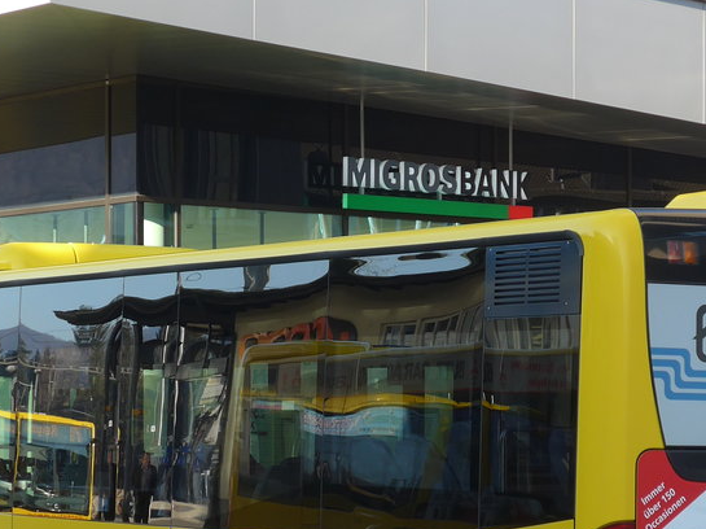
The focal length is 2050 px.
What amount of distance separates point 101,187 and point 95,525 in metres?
8.87

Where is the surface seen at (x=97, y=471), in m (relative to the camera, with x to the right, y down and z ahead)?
(-1.49, 1.20, 11.91)

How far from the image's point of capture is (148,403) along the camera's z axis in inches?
453

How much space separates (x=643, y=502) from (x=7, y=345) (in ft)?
18.2

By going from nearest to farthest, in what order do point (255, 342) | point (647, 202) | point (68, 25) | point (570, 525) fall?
1. point (570, 525)
2. point (255, 342)
3. point (68, 25)
4. point (647, 202)

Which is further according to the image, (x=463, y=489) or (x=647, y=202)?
(x=647, y=202)

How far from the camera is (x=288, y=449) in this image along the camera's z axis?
34.0 ft

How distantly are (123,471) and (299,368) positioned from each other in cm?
181

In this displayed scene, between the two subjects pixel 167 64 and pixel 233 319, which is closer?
pixel 233 319

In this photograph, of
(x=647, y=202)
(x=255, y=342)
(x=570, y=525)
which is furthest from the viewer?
(x=647, y=202)

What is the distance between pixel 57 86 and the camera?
21004mm

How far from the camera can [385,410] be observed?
972 cm

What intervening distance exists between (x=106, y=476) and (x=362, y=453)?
8.26ft

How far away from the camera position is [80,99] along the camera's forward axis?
68.2 ft

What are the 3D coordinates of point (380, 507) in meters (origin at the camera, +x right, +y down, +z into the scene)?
(0.13, 1.15, 9.68)

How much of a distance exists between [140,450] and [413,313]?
2569mm

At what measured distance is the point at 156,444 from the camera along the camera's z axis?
11.4m

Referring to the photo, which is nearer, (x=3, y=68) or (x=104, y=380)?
(x=104, y=380)

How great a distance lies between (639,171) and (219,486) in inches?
579

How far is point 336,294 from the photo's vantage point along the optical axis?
1012cm

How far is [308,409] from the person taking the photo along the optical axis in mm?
10225

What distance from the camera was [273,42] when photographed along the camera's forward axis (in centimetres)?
1860

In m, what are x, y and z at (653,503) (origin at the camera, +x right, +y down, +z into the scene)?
(1.27, 1.01, 8.61)
